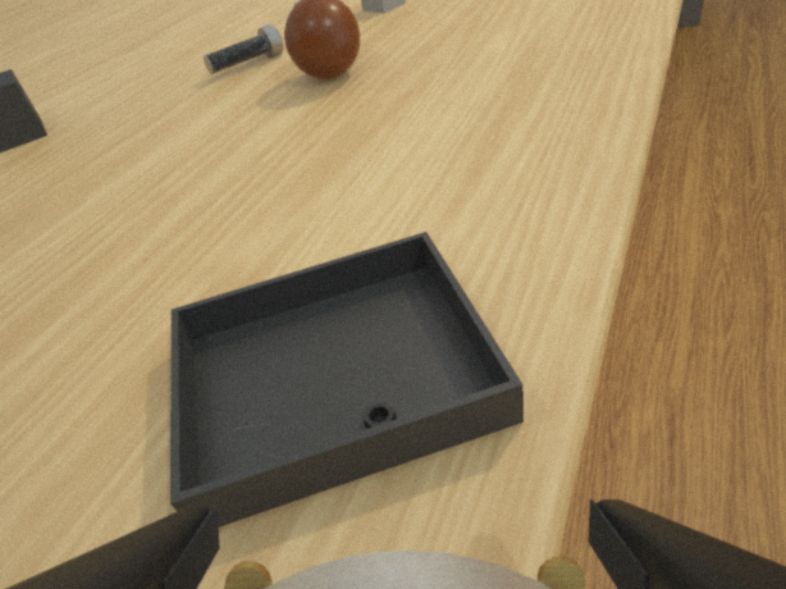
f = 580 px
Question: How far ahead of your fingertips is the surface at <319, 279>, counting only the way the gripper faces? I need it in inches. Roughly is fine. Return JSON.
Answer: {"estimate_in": 5}

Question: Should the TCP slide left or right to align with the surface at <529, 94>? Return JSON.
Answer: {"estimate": "right"}

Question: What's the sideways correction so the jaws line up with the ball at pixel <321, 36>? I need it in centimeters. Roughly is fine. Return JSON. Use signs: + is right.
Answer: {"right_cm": -5}

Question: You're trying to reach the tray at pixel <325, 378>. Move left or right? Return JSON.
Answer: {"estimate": "left"}

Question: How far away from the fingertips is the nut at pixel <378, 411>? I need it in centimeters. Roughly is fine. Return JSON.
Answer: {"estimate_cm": 8}

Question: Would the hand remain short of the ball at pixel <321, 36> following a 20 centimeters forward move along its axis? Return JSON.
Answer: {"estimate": true}

